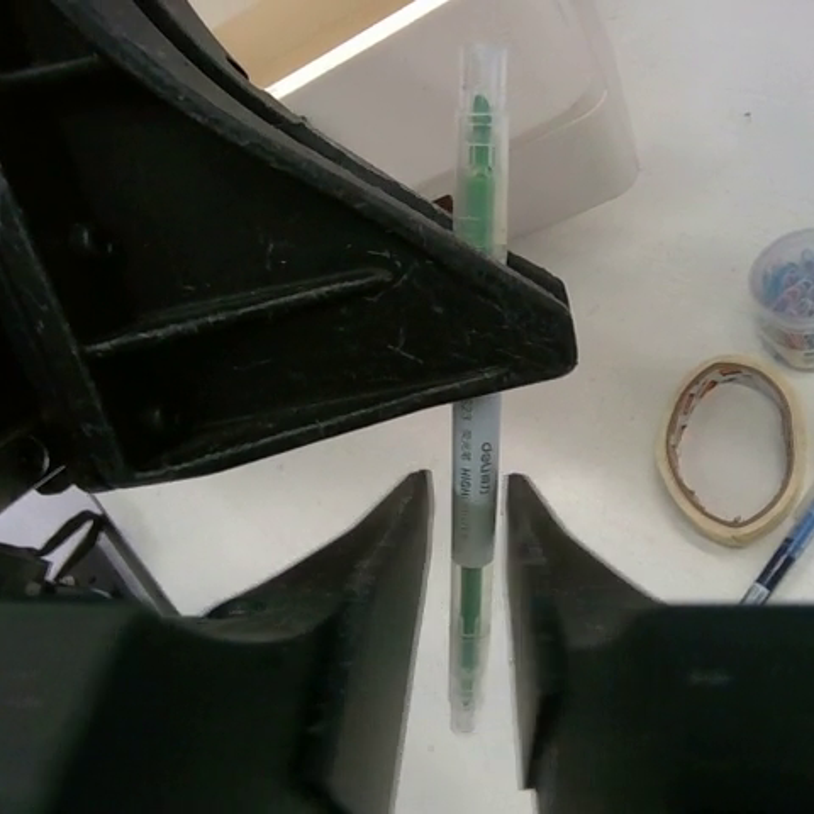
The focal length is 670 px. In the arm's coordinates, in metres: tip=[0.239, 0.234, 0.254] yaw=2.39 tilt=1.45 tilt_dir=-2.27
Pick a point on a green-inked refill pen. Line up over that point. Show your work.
Green-inked refill pen: pixel (482, 114)
Spot straight below the gripper: (467, 491)
Error right in the image ≈ 0.034 m
Error up in the image ≈ 0.038 m
Image right, in the arm's axes = (cos(yaw), sin(yaw)) = (cos(2.39), sin(2.39)) = (-0.731, 0.683)
Image up, in the arm's axes = (-sin(yaw), cos(yaw)) = (-0.683, -0.731)
Move = error right × image right + error up × image up = 0.034 × (-0.731, 0.683) + 0.038 × (-0.683, -0.731) = (-0.051, -0.005) m
Goal = tip + move = (0.239, 0.234) + (-0.051, -0.005) = (0.188, 0.229) m
Distance to move = √((-0.051)² + (-0.005)²) = 0.051 m
Lined up before the move (within 0.02 m)? 0.051 ≥ 0.02, so no
